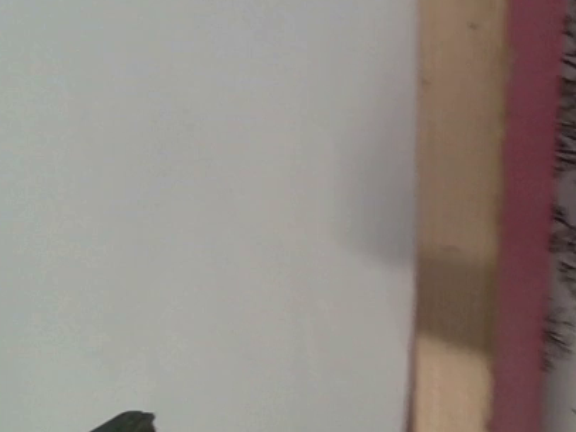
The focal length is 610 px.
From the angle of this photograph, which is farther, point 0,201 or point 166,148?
point 0,201

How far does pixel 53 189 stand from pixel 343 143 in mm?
144

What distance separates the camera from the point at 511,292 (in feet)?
0.314

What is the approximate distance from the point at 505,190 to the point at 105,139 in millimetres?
145

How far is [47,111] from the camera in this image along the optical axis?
22.9 centimetres

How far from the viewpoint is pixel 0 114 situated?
0.258m

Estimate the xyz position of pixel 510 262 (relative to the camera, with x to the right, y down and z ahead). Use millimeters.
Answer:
(36, 8, 95)

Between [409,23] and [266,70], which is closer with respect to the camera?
[409,23]

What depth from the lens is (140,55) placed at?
17.9cm

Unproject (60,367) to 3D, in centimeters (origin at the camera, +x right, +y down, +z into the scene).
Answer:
(-9.2, 6.3, 27.3)

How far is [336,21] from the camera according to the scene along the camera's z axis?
0.125 meters

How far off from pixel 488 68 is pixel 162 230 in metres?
0.126

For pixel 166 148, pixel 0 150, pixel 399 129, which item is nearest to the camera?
pixel 399 129

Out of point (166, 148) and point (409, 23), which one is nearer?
point (409, 23)

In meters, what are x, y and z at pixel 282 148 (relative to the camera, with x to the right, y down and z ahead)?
(-0.001, -0.016, 0.144)

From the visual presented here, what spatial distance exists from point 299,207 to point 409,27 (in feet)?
0.166

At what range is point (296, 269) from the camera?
0.150 m

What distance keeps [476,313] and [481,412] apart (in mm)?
18

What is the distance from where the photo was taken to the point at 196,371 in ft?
0.638

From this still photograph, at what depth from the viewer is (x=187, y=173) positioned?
175mm

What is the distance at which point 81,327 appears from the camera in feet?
0.817

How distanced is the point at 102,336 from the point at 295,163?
0.424 feet

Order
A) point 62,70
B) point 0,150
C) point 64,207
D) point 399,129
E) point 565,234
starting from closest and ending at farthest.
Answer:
point 565,234, point 399,129, point 62,70, point 64,207, point 0,150
